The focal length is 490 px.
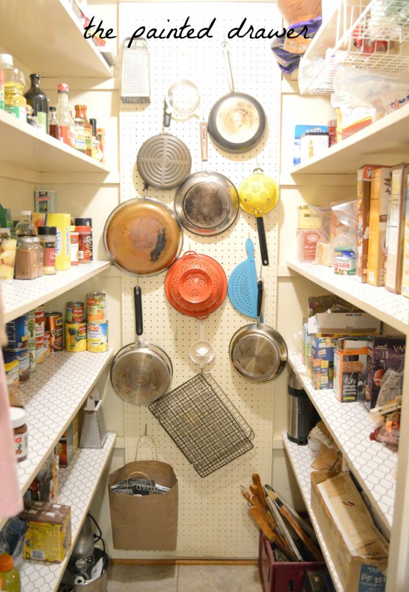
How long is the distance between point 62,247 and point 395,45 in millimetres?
1201

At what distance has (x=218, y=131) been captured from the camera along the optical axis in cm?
205

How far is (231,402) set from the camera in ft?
7.37

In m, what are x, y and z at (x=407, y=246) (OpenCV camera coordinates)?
(0.48, -0.12, 1.16)

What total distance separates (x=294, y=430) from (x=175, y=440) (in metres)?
0.54

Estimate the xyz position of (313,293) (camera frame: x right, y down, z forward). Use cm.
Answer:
(50, -1, 223)

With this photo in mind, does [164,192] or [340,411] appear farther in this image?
[164,192]

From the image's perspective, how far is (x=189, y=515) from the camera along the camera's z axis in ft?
7.57

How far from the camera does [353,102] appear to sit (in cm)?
146

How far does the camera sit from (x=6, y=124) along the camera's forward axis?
1031 millimetres

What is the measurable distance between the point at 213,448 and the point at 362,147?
4.86 ft

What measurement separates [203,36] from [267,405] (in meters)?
1.63

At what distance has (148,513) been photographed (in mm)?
2100

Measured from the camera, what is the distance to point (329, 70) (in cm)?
162

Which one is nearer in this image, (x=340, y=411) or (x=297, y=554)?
(x=340, y=411)

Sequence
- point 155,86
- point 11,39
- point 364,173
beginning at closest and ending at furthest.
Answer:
point 364,173, point 11,39, point 155,86

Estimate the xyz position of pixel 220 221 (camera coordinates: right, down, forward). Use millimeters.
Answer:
(71, -321, 2098)

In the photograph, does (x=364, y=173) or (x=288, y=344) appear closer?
(x=364, y=173)

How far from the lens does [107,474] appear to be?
2342mm

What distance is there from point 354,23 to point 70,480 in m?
1.77

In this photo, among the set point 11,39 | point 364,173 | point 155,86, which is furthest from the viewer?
point 155,86

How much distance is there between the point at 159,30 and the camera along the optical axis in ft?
6.66

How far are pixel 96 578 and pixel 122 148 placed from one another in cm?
176
